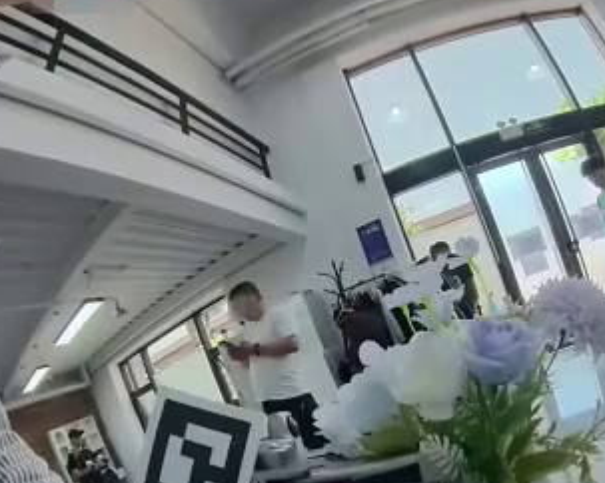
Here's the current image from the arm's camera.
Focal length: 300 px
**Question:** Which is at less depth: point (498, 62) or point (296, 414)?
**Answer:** Comparing point (498, 62) and point (296, 414), the smaller distance from the camera belongs to point (296, 414).

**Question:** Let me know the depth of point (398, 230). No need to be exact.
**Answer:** The distance between the camera and point (398, 230) comes out to 3.3 m.

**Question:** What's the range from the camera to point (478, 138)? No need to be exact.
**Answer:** From the viewpoint of this photo, point (478, 138) is 3.2 m away.

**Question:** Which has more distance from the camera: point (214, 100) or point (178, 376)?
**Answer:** Comparing how far point (178, 376) and point (214, 100) are from the camera, the farther is point (178, 376).

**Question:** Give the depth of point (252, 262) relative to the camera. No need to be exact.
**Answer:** In this image, the depth of point (252, 262) is roughly 4.2 m.

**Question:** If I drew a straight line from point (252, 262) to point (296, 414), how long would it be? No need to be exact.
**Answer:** The direct distance between point (252, 262) and point (296, 414) works out to 2.6 m.

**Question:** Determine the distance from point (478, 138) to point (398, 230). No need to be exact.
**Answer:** The segment joining point (478, 138) and point (398, 230) has a length of 1.5 m.

